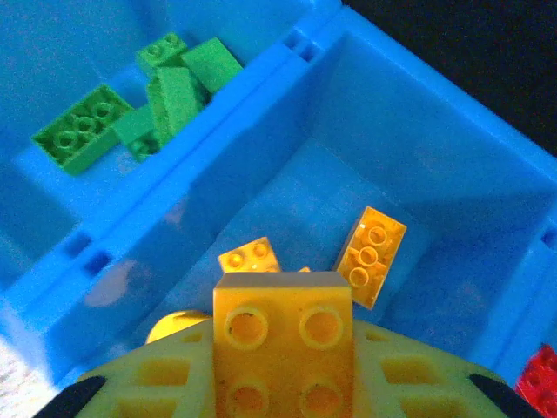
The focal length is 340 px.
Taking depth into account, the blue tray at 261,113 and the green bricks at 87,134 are 149 mm apart.
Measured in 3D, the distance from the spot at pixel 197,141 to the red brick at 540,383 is 226 mm.
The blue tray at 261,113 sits 157 mm from the camera.
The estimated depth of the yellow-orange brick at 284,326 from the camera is 76 mm.
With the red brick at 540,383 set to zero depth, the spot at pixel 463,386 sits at -131 mm.
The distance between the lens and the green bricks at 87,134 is 236 mm.
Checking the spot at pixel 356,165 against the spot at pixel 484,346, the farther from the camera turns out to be the spot at pixel 356,165.
